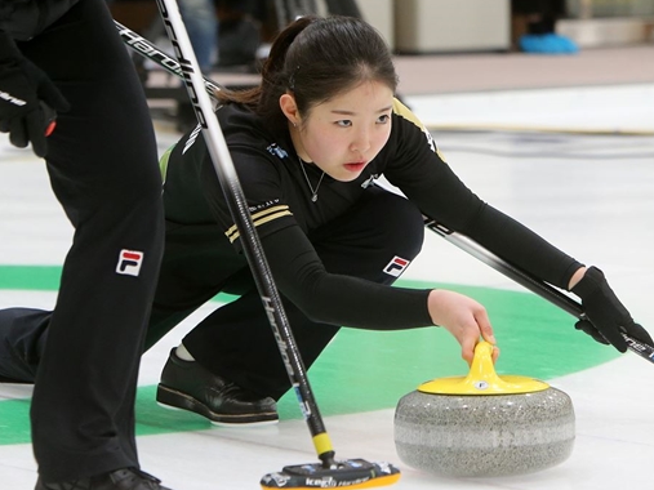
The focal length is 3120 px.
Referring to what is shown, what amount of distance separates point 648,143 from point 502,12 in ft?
36.9

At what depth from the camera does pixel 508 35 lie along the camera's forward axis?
27.1 m

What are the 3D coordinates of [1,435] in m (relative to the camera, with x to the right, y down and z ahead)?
(-0.55, 0.32, 5.32)

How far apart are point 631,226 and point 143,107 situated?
19.7ft

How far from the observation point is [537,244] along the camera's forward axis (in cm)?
544

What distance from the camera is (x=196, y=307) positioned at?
587 centimetres

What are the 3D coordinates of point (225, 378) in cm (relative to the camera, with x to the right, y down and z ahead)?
(-18, 24, 558)

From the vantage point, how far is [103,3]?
14.2 feet

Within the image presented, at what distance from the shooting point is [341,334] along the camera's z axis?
7004mm

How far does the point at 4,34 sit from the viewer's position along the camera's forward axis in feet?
12.4

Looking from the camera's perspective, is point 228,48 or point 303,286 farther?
point 228,48

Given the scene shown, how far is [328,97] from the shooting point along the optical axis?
4891 mm

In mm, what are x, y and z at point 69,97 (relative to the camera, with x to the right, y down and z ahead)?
(-339, -194, 4103)

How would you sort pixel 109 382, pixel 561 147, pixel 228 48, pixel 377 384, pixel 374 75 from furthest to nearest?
pixel 228 48, pixel 561 147, pixel 377 384, pixel 374 75, pixel 109 382

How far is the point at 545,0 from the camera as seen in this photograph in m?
27.4

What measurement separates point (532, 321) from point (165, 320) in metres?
1.53

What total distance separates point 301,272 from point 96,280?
75cm

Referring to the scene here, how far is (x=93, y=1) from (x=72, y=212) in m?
0.30

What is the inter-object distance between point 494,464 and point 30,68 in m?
1.15

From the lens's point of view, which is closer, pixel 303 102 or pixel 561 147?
pixel 303 102

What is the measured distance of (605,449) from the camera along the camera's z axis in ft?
16.6

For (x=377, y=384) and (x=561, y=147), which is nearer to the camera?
(x=377, y=384)

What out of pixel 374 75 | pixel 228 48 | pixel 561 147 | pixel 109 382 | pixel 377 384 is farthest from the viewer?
pixel 228 48
